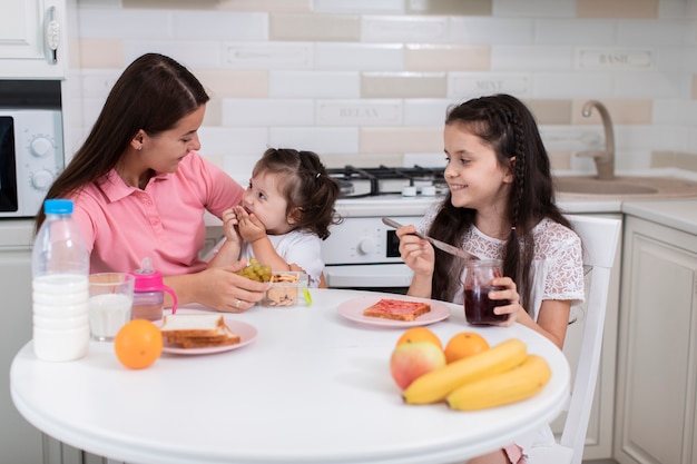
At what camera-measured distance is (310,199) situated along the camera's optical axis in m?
2.32

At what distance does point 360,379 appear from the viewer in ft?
4.53

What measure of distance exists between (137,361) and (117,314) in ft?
0.58

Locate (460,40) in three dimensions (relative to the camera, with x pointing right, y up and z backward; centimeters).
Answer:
(40, 68, -318)

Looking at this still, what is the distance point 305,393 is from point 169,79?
97 centimetres

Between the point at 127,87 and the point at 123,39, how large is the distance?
40.8 inches

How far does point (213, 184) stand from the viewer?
235 centimetres

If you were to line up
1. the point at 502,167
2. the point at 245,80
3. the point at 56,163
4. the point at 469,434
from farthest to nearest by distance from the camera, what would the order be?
the point at 245,80, the point at 56,163, the point at 502,167, the point at 469,434

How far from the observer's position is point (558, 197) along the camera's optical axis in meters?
2.72

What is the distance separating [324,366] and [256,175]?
964 mm

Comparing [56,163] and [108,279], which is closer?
[108,279]

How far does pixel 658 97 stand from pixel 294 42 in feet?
4.51

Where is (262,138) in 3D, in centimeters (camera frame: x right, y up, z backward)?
(-29, 32, -308)

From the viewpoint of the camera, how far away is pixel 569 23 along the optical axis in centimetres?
324

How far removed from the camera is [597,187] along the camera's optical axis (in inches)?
125

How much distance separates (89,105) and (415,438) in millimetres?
2157

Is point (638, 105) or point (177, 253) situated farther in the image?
point (638, 105)

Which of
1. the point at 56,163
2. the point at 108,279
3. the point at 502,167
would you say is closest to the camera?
the point at 108,279

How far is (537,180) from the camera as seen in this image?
80.6 inches

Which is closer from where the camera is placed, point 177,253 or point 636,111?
point 177,253

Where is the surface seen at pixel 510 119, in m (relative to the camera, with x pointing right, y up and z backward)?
(0.37, 0.25, -2.03)

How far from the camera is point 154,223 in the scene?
7.05 feet

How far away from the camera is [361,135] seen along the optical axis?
3.15m
